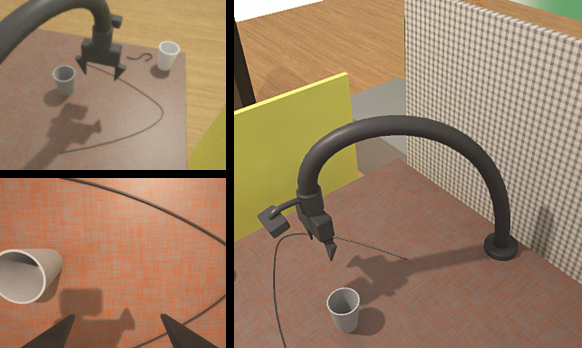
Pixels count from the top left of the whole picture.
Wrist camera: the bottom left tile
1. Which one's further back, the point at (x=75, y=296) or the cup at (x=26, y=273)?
The point at (x=75, y=296).
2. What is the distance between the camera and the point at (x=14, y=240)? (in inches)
10.4 inches.
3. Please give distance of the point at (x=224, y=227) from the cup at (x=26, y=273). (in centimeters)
32.8 centimeters.
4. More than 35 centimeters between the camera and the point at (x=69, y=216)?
No.
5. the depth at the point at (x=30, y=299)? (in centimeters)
19.5 centimeters.
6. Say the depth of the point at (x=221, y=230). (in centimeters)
24.4 centimeters.
